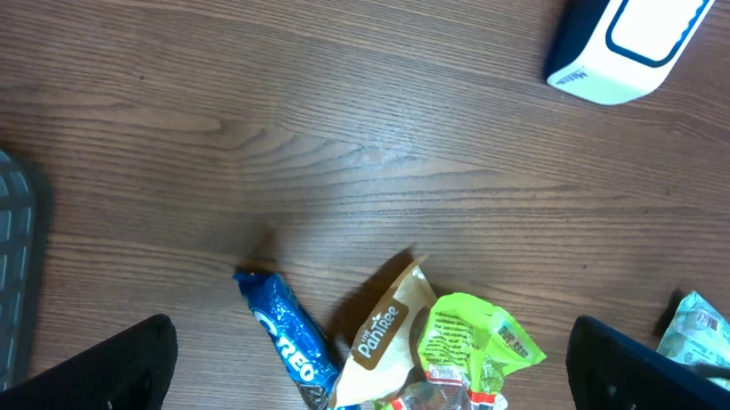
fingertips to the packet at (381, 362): 1.4 centimeters right, 20.2 centimeters down, 16.7 centimeters forward.
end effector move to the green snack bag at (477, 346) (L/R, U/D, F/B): 9.4 centimeters right, 17.2 centimeters down, 15.7 centimeters forward.
